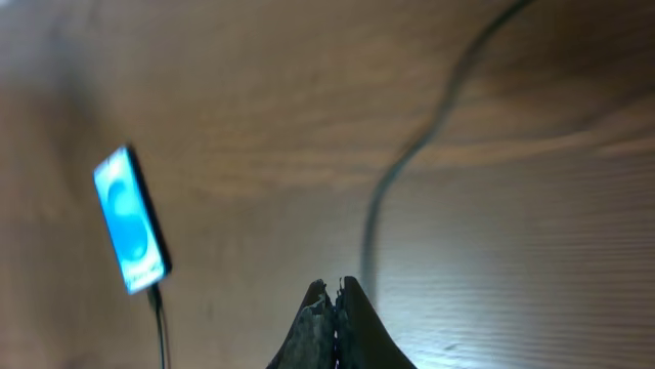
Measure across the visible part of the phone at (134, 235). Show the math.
Actual span ≈ 15.8 cm
Opposite edges: (110, 155), (150, 284)
Apparent span = √((150 - 110)² + (284 - 155)²) = 135 px
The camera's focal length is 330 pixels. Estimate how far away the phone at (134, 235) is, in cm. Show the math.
Distance from the camera = focal length × actual span / apparent span = 330 × 15.8 / 135 = 38.6 cm
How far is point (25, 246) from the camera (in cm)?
48.4
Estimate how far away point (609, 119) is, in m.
0.206
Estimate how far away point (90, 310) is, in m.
0.420
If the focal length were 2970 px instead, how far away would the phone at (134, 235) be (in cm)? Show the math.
Distance from the camera = focal length × actual span / apparent span = 2970 × 15.8 / 135 = 347.6 cm
